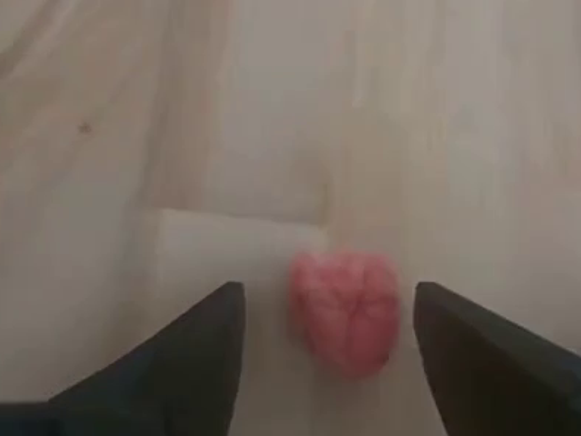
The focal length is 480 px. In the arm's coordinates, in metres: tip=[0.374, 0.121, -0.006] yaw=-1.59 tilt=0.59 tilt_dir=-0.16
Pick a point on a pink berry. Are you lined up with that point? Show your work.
Pink berry: at (345, 310)
Where the gripper would land: (336, 297)
Offset right in the image ≈ 0.002 m
Offset up in the image ≈ -0.003 m
Image right, in the arm's axes = (cos(yaw), sin(yaw)) = (cos(-1.59), sin(-1.59)) = (-0.019, -1.000)
Image up, in the arm's axes = (-sin(yaw), cos(yaw)) = (1.000, -0.019)
Move = offset right · image right + offset up · image up = 0.002 · (-0.019, -1.000) + (-0.003) · (1.000, -0.019) = (-0.003, -0.002) m
New position = tip + move = (0.374, 0.121) + (-0.003, -0.002) = (0.371, 0.119) m
Length of the move = √((-0.003)² + (-0.002)²) = 0.004 m
Lined up (within 0.02 m)? 0.004 < 0.02, so yes
